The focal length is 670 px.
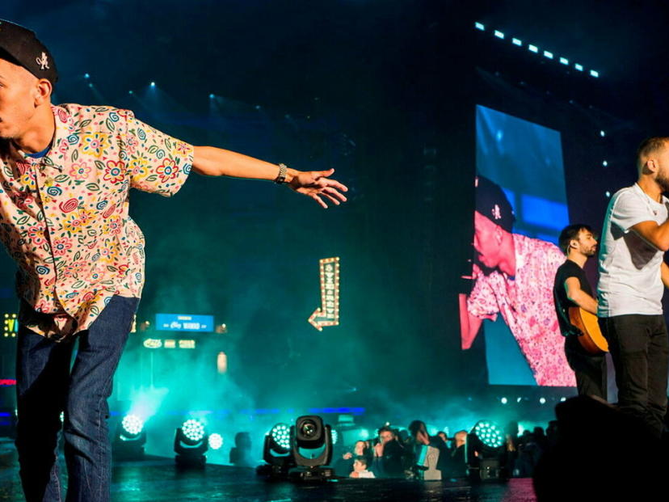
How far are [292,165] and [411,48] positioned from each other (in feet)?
24.9

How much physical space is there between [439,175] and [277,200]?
9928 mm

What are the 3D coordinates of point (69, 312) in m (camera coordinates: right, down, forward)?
(-1.06, 0.24, 2.61)

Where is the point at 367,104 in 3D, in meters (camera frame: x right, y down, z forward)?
(0.90, -4.07, 18.93)

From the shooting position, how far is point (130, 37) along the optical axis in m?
17.5

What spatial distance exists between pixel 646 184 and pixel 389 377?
16.0 metres

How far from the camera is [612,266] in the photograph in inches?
182

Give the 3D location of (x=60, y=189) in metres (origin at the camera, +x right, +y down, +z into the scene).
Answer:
(-1.05, -0.24, 2.52)

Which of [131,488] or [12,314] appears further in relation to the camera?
[12,314]

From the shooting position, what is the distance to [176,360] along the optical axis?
25649mm

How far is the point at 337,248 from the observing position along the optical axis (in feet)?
75.5

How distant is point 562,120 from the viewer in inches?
795

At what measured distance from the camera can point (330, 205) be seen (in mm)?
23937

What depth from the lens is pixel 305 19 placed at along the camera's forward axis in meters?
16.4

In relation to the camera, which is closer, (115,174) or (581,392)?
(115,174)

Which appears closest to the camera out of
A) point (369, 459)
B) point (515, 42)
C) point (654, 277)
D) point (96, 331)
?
point (96, 331)

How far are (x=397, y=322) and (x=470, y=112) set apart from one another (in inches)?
248

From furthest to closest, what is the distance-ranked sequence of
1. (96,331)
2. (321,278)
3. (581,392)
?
(321,278)
(581,392)
(96,331)

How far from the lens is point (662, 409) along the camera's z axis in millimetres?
4514

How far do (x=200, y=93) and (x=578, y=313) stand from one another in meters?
17.4

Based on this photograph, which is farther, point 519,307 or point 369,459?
point 519,307

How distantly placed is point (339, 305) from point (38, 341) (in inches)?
769

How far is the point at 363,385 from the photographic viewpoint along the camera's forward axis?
21.2 meters
